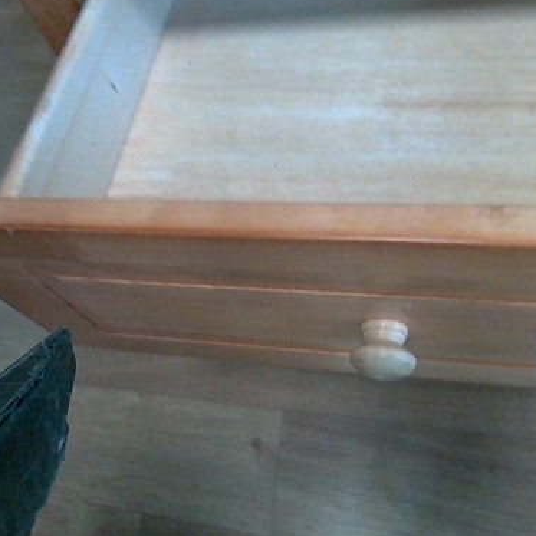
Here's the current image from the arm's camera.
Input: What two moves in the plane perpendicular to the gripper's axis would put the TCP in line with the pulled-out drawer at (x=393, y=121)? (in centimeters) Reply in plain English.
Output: The in-plane displacement from the gripper axis to the pulled-out drawer at (x=393, y=121) amounts to 7.3cm right and 4.8cm down.
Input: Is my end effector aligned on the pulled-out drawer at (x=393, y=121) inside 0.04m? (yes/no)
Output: no
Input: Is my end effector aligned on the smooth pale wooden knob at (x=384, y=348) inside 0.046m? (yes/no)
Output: no
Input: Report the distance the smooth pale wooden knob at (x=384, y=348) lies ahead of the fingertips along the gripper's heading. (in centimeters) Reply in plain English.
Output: The axial distance from the jaws to the smooth pale wooden knob at (x=384, y=348) is 8.6cm.
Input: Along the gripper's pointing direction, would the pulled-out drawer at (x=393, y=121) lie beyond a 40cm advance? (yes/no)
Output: no
